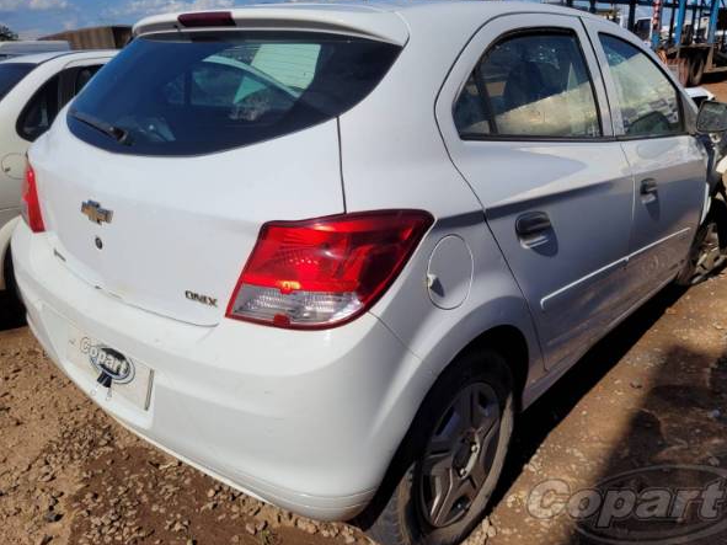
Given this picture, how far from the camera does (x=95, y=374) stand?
2.00m

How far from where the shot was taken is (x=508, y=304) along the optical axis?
6.37ft

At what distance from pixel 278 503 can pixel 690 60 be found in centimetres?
2081

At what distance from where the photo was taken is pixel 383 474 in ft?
5.51

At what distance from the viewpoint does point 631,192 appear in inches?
105

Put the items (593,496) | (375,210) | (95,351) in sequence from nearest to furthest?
(375,210)
(95,351)
(593,496)

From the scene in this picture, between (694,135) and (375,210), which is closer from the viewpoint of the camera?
(375,210)

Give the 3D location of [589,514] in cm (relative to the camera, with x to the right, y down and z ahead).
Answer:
(82, 88, 229)

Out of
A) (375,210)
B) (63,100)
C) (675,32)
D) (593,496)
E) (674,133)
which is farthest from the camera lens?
(675,32)

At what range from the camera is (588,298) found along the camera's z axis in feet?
8.16

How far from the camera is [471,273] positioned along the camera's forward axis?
1.78 metres

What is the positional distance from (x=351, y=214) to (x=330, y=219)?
0.18 feet

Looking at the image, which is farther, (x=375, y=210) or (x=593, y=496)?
(x=593, y=496)

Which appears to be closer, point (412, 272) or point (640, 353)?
point (412, 272)

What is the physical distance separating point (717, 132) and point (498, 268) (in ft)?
7.04

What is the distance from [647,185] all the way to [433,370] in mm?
1668

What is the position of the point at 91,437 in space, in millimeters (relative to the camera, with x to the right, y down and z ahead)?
(-1179, 715, 2772)

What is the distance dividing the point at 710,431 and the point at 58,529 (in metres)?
2.63

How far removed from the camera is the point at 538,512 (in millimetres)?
2306

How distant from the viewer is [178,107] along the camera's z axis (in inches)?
78.1

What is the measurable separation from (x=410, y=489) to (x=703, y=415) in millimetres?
1721

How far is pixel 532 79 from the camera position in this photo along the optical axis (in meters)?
2.36

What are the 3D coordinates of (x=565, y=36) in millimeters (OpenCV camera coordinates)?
(813, -952, 2563)
